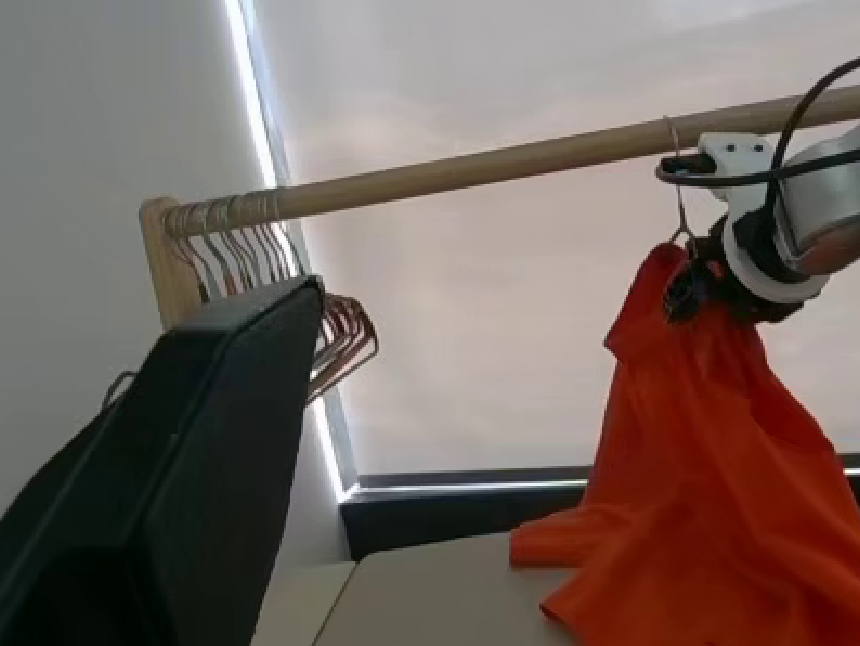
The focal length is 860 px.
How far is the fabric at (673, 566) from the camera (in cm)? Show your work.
Actual size ≈ 19.7 cm
Opposite edges: (575, 634), (834, 456)
Size in pixels = sqrt((834 - 575)^2 + (634 - 456)^2) = 314 px
Depth = focal length * actual size / size in pixels = 860 * 19.7 / 314 = 54.0 cm
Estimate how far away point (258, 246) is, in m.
0.74
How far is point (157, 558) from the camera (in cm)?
6.3
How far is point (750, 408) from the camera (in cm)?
54.6
